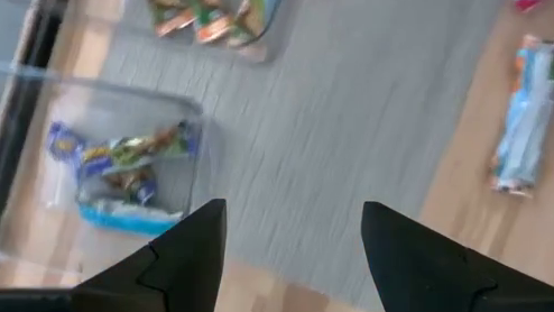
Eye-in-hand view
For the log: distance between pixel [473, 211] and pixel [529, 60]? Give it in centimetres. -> 14.2 centimetres
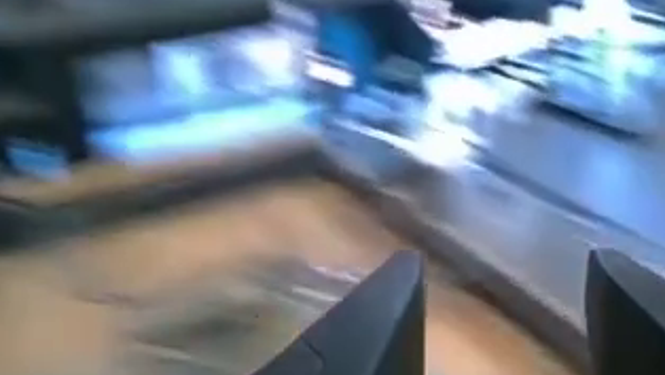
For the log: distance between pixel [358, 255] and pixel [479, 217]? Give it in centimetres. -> 10.8 centimetres
